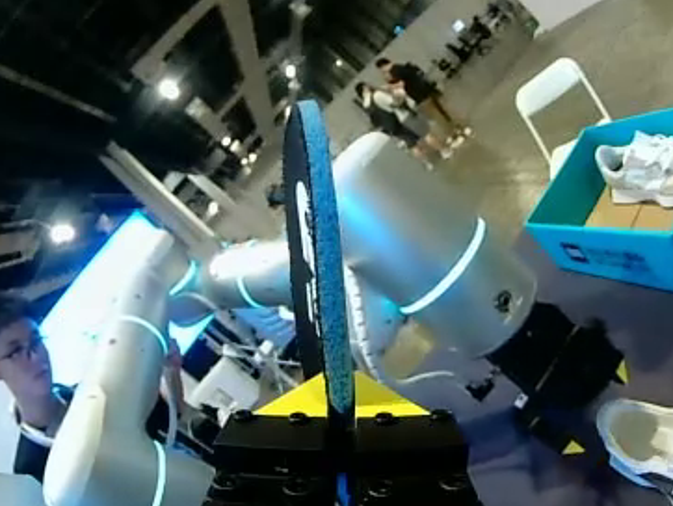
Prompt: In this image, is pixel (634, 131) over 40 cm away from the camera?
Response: yes

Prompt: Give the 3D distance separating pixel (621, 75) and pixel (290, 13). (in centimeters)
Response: ~612.8 cm

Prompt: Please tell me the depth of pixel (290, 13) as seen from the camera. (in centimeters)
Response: ~648.0 cm

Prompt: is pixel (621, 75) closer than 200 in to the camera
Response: yes

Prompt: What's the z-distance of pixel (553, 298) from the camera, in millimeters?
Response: ~714 mm

